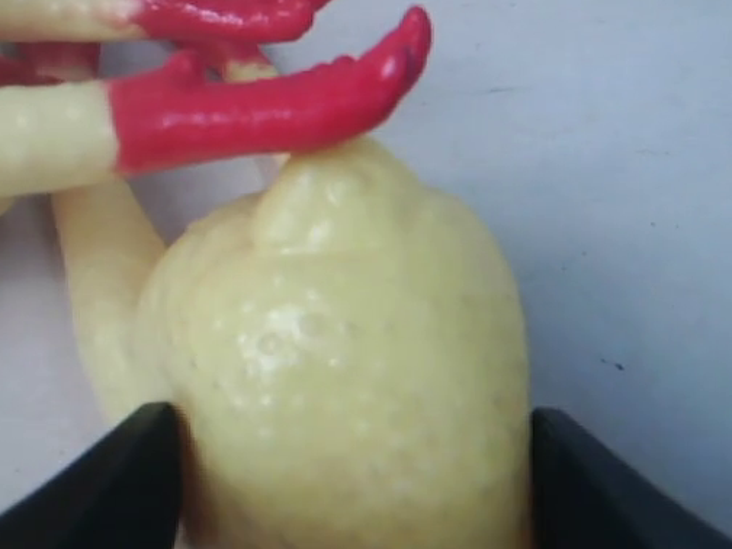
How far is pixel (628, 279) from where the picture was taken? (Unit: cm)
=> 21.9 cm
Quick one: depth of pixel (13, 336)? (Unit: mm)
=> 160 mm
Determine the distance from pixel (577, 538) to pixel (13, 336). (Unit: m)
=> 0.126 m
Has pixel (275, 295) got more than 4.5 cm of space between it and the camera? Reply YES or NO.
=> YES
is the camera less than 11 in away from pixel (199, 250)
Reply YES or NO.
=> YES
